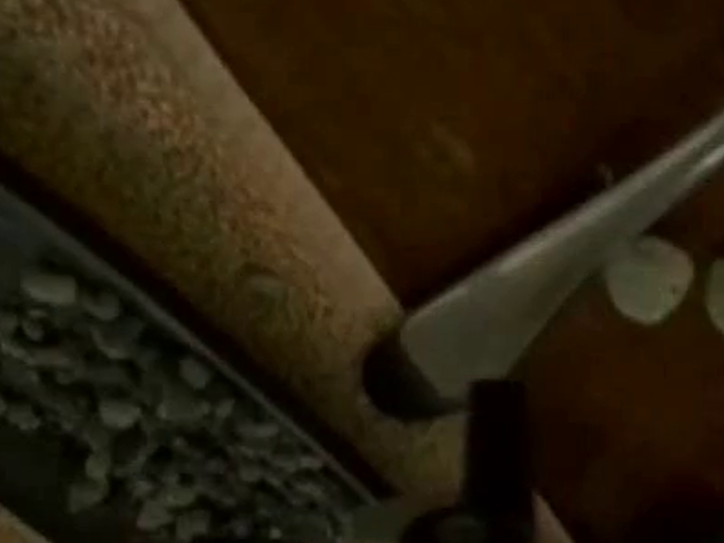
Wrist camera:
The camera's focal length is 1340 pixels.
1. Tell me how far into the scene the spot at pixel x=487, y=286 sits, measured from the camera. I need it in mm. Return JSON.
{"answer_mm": 224}
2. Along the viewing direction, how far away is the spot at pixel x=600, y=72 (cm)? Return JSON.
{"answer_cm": 18.9}
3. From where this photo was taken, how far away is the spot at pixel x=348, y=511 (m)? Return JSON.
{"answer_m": 0.273}
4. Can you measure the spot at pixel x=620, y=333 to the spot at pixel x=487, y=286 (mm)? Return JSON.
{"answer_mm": 27}
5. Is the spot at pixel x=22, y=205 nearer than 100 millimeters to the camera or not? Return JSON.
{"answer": false}
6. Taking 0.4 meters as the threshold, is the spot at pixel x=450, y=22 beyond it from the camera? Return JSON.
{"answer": false}
